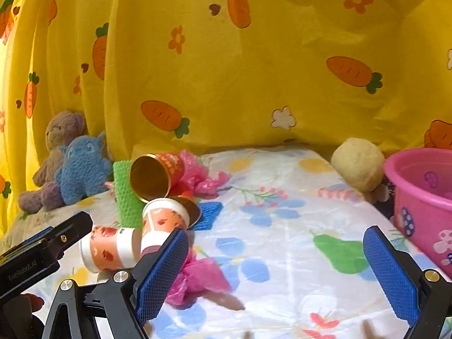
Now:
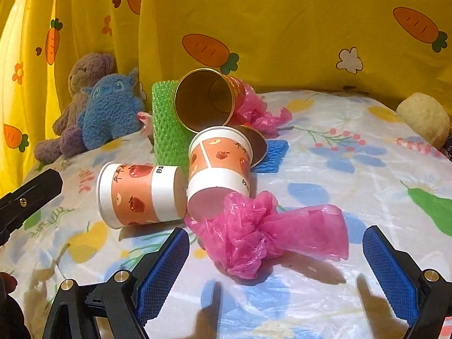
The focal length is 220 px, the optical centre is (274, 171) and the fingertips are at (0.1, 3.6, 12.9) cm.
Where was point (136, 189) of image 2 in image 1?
[106, 245]
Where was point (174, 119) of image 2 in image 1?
[130, 191]
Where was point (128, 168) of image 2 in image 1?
[100, 229]
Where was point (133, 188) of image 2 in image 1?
[104, 244]
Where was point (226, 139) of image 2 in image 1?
[165, 209]
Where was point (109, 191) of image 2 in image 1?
[88, 246]
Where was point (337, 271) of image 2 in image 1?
[240, 302]
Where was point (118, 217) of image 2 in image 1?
[96, 264]
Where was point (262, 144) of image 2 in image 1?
[196, 209]
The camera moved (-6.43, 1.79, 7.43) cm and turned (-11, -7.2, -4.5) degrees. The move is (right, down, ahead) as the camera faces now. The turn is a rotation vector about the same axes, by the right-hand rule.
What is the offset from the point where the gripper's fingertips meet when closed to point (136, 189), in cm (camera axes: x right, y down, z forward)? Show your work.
Same point in image 1: (106, 245)
Lens distortion: too large to triangulate
Depth: about 16.7 cm
Right of the camera: about -12.3 cm
Down from the camera: about 1.6 cm
Offset = (right, down, depth) - fingertips = (-12.3, 1.6, 16.7) - (0.1, 3.6, 12.9) = (-12.4, -2.0, 3.8) cm
Is that point where the fingertips would close? no
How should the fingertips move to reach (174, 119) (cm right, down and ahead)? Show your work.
Same point in image 1: (130, 191)
Lens distortion: too large to triangulate
Depth: about 22.6 cm
Right of the camera: about -11.4 cm
Down from the camera: about -5.9 cm
Offset = (right, down, depth) - fingertips = (-11.4, -5.9, 22.6) - (0.1, 3.6, 12.9) = (-11.5, -9.5, 9.7) cm
Is that point where the fingertips would close? no
